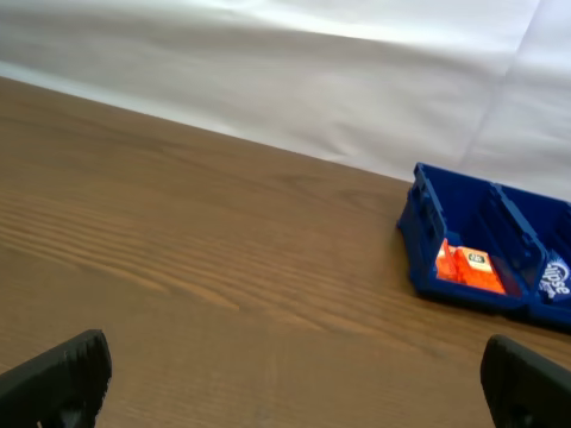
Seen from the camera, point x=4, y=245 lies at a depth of 0.323 m.
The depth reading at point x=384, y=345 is 0.321 m.
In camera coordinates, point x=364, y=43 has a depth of 0.506 m.
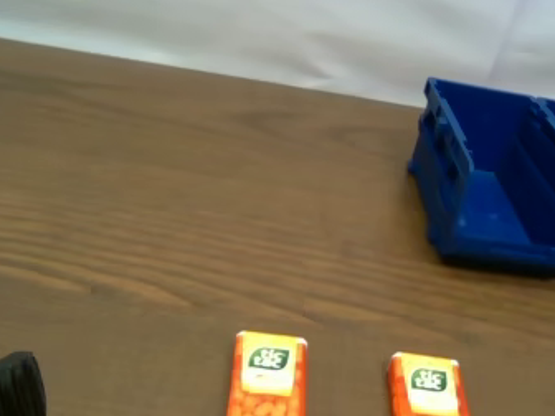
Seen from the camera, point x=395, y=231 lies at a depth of 0.405 m.
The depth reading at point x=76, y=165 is 0.414 m.
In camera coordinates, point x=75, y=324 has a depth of 0.296 m.
